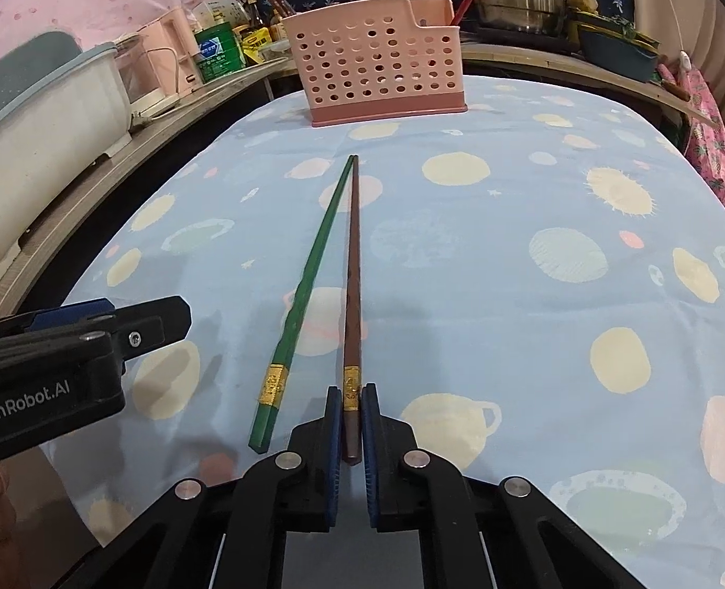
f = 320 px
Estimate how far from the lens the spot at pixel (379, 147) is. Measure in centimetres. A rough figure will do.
Approximately 27 centimetres.
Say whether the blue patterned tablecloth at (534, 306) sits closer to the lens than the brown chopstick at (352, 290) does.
yes
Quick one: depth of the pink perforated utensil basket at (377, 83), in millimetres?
Estimated at 303 millimetres.
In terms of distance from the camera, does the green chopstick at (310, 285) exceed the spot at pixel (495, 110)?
no
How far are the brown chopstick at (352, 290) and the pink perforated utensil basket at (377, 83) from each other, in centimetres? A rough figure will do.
Roughly 27 centimetres.
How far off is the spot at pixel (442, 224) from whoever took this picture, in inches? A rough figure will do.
Estimated at 7 inches.
